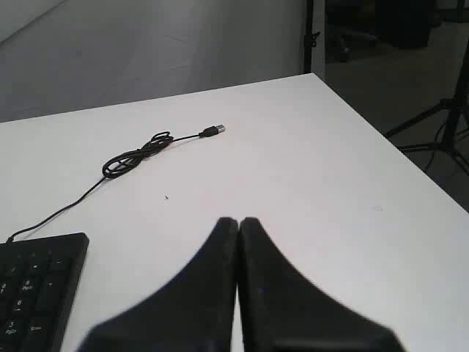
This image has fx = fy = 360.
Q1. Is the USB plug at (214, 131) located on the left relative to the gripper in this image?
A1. Yep

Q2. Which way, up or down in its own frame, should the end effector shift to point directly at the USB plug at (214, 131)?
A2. Down

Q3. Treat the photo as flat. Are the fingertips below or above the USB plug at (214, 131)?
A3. Below

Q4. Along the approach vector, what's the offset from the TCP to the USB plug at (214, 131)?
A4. 15.9 in

